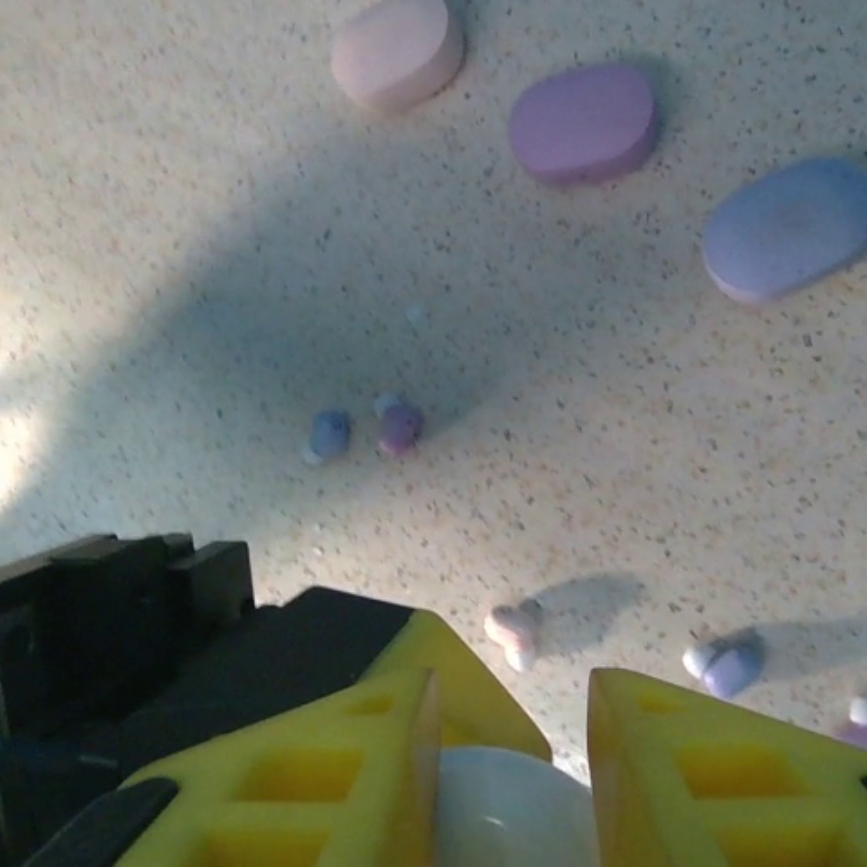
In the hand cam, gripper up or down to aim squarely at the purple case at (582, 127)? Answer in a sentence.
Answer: I'd say up.
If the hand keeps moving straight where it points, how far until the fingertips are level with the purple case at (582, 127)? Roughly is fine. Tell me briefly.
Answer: 23 cm from the fingertips.
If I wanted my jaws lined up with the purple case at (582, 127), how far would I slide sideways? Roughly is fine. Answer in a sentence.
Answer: That's 3 cm right.
